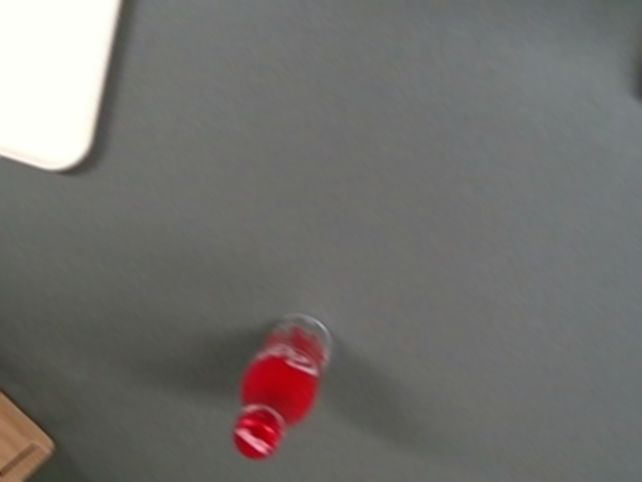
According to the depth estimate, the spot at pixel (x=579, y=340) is 22.4 inches from the camera.
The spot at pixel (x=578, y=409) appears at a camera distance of 22.7 inches.
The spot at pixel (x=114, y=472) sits 24.8 inches from the camera.
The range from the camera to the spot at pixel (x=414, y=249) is 22.4 inches.
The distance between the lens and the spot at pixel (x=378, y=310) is 22.8 inches.
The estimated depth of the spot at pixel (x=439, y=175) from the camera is 21.9 inches.
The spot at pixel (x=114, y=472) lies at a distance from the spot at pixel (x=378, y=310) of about 11.5 inches.
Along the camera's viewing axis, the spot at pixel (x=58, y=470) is 25.1 inches out.
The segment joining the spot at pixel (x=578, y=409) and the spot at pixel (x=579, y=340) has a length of 2.4 inches.
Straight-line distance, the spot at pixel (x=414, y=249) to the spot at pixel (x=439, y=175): 2.5 inches.
